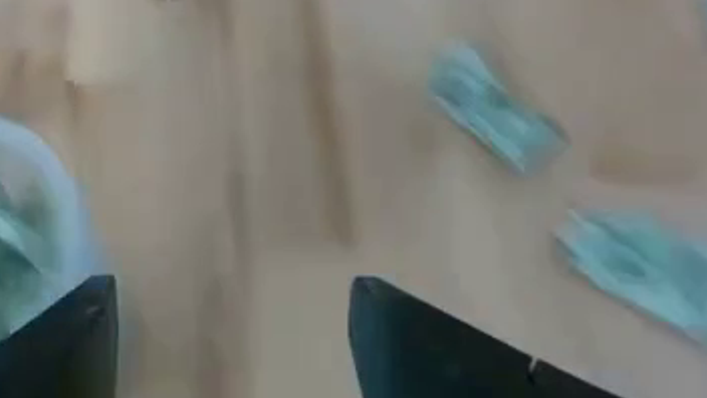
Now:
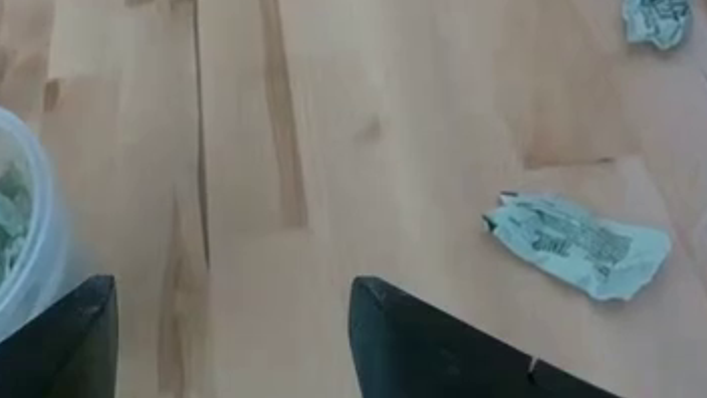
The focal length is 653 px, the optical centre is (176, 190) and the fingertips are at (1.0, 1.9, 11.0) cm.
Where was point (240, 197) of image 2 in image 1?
[282, 217]
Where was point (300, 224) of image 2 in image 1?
[347, 243]
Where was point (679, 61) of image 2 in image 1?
out of view
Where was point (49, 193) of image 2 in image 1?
[72, 217]
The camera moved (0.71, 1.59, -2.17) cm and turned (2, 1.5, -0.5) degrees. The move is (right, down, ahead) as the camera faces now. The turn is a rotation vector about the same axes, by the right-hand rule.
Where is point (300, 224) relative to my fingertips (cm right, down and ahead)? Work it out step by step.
Match in image 1: (347, 243)
Lens distortion: small
Without the rotation = (347, 243) rotated by (-2, -1.5, 0.5) degrees = (329, 267)
Shift in y = 267 − 224 = 43 px
Pixels from centre = 267 − 190 = 77 px
Depth = (focal length × move down − pixels from centre × move ahead) ÷ shift = (653 × 1.59 − 77 × (-2.17)) ÷ 43 = (1038.27 − (-167.09)) ÷ 43 = 1205.36 ÷ 43 = 28.0 cm
Right of the camera = (x − centre x) × depth ÷ focal length = (300 − 176) × 28.0 ÷ 653 = 5.3 cm
Down from the camera = (y − centre y) × depth ÷ focal length = (224 − 190) × 28.0 ÷ 653 = 1.5 cm
Offset = (right, down, depth) − fingertips = (5.3, 1.5, 28.0) − (1.0, 1.9, 11.0) = (4.3, -0.4, 17.0) cm
Between the fingers? no
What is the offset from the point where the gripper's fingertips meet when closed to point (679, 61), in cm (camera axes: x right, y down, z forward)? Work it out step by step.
Match in image 1: out of view, so can't triangulate
Estimated depth ≈ 26.5 cm
Right of the camera ≈ 20.7 cm
Down from the camera ≈ -5.3 cm
Offset = (right, down, depth) − fingertips = (20.7, -5.3, 26.5) − (1.0, 1.9, 11.0) = (19.7, -7.2, 15.5) cm
Between the fingers? no
